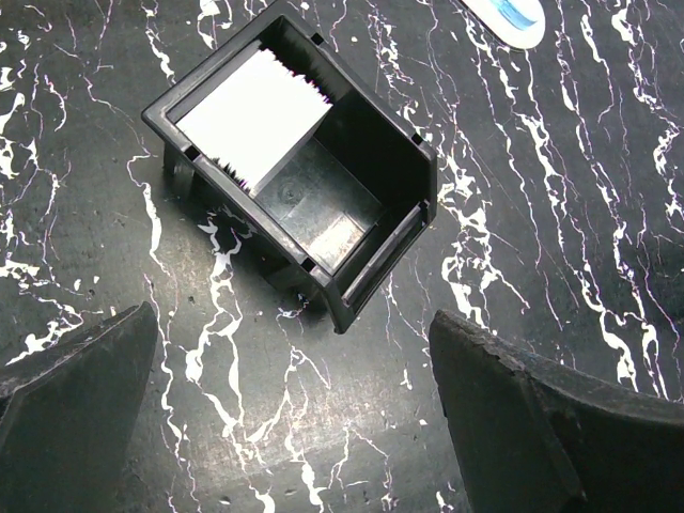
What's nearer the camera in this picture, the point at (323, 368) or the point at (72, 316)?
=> the point at (72, 316)
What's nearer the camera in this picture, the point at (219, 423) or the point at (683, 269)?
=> the point at (219, 423)
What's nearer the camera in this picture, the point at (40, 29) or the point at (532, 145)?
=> the point at (40, 29)
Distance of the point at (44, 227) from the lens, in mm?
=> ~279 millimeters
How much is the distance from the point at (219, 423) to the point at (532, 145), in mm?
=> ~366 millimeters
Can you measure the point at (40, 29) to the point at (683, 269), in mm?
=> ~609 millimeters
